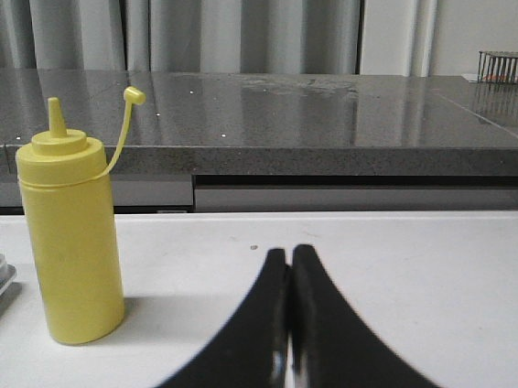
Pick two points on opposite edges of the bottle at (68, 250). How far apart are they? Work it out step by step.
Real span ~ 17.6 cm
Endpoints: (59, 342), (80, 130)
Span in pixels = sqrt((80 - 59)**2 + (342 - 130)**2) = 213 px
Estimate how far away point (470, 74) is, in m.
1.225
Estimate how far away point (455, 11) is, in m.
1.173
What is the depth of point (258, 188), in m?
0.612
